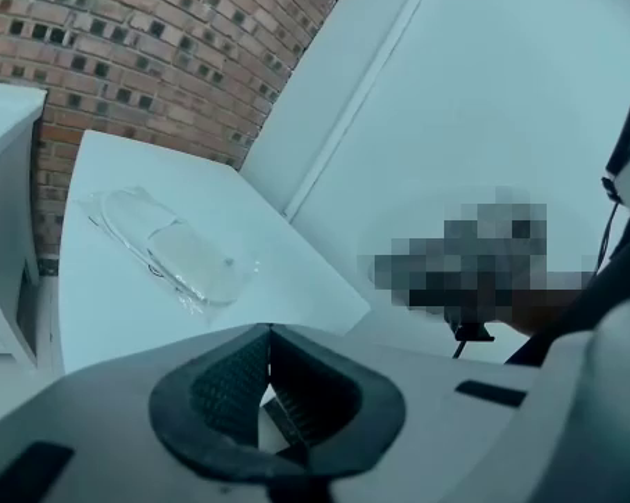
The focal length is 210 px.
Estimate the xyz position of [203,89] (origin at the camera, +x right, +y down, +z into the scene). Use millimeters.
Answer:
(-380, -589, 550)

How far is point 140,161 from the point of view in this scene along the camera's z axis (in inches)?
16.07

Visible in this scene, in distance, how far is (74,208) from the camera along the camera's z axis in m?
0.187

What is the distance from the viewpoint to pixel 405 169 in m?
0.573

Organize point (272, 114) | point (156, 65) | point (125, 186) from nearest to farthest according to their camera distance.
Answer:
point (125, 186)
point (156, 65)
point (272, 114)

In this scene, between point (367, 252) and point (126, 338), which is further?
point (367, 252)

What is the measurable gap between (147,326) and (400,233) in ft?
1.984

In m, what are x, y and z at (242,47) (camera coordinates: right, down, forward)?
(-0.228, -0.748, 0.527)

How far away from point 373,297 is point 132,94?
1.003 meters

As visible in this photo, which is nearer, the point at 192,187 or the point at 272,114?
the point at 192,187

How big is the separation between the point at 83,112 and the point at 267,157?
716mm

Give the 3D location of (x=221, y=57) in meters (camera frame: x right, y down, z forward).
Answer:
(-0.298, -0.691, 0.507)

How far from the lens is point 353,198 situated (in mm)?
657

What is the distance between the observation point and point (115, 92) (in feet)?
1.141

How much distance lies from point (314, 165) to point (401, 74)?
42.9 cm

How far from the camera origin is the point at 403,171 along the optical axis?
0.578m

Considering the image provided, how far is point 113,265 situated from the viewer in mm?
192

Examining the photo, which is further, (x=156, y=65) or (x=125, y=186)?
(x=156, y=65)

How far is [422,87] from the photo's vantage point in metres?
0.515

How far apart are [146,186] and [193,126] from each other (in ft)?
1.461

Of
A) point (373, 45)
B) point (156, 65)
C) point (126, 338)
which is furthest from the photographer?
point (373, 45)

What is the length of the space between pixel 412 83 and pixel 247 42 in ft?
1.971

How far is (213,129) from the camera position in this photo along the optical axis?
2.277 ft
